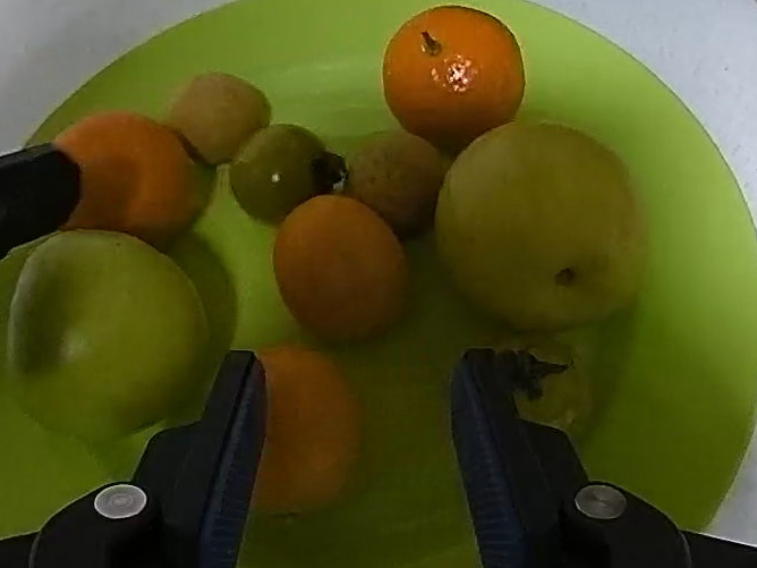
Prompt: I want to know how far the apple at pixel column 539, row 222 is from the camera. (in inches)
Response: 5.6

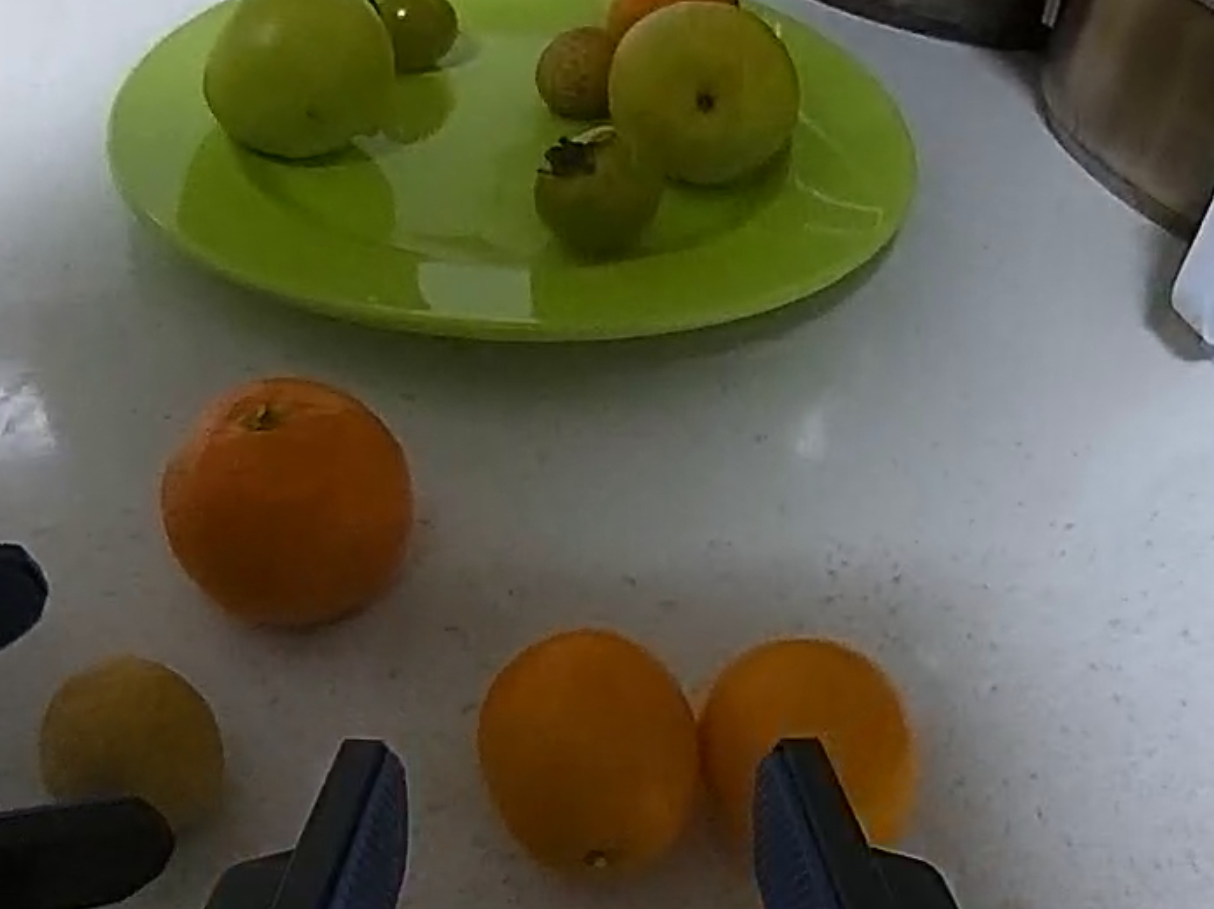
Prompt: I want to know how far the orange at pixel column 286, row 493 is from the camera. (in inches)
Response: 6.3

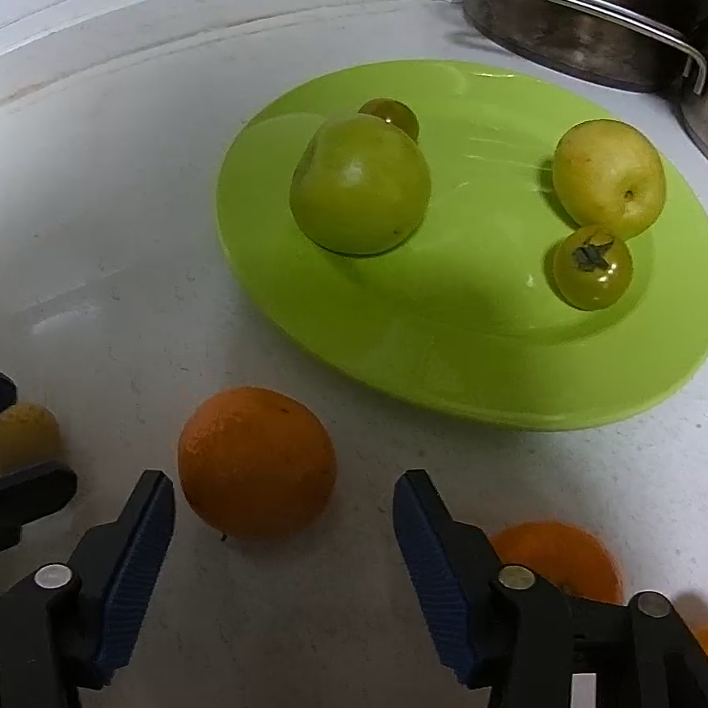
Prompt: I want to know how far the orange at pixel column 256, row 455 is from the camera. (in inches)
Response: 4.4

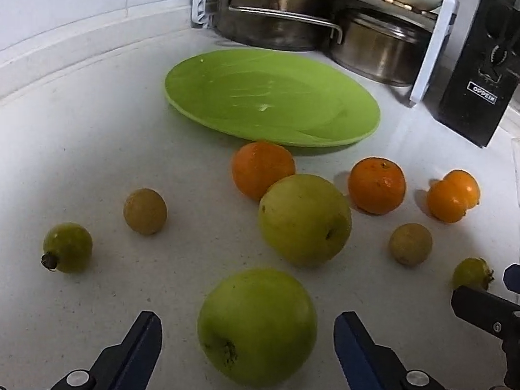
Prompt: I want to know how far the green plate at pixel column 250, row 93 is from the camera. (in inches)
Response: 12.0

